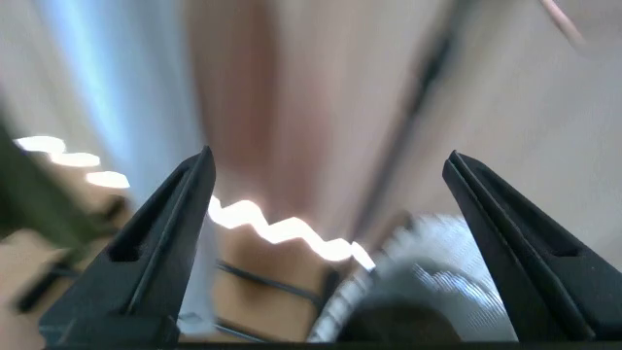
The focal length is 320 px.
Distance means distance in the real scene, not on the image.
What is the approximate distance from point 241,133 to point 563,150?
0.669 meters

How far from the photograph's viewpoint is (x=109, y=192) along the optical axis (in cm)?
95.4

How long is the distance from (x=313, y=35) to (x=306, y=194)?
1.439 feet

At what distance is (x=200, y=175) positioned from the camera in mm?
120

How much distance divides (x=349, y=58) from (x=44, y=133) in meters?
0.878

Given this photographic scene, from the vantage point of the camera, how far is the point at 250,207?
0.993 m

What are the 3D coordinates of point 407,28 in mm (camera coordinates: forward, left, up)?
(505, -157, 239)

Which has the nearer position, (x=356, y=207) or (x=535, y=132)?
(x=535, y=132)

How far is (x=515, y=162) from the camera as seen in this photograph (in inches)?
25.26

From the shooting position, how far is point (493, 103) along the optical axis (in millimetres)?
562

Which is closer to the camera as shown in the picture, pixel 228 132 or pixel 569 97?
pixel 569 97

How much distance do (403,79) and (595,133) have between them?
1.176 ft

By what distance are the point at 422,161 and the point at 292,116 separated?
0.300 m

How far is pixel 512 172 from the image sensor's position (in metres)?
0.658

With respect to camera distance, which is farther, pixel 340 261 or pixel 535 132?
pixel 340 261

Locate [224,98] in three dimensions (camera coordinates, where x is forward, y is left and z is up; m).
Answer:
(0.695, 0.186, 0.173)

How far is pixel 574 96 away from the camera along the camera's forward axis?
1.727 feet

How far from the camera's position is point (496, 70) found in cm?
52.1

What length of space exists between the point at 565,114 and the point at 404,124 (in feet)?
0.888

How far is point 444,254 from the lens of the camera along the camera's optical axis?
2.075 feet

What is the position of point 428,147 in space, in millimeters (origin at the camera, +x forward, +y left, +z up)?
(661, -246, 63)
